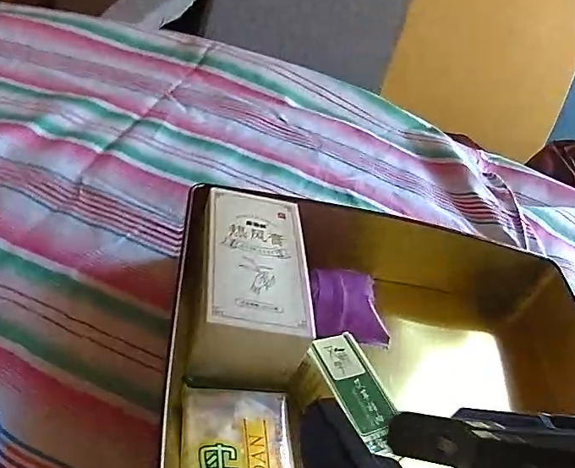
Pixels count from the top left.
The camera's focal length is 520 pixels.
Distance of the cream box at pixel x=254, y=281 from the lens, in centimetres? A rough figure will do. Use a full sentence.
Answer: The cream box at pixel x=254, y=281 is at a depth of 24 cm.
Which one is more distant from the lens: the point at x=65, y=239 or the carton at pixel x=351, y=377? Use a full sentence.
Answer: Of the two, the point at x=65, y=239 and the carton at pixel x=351, y=377, the farther is the point at x=65, y=239.
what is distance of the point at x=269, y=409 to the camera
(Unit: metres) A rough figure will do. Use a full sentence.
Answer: Measured from the camera, the point at x=269, y=409 is 0.23 m away.
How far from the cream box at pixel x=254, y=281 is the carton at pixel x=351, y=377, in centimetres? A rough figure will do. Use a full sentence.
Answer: From the carton at pixel x=351, y=377 to the cream box at pixel x=254, y=281 it is 7 cm.
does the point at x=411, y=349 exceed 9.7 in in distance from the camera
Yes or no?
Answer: Yes.
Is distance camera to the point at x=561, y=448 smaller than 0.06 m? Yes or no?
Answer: No.
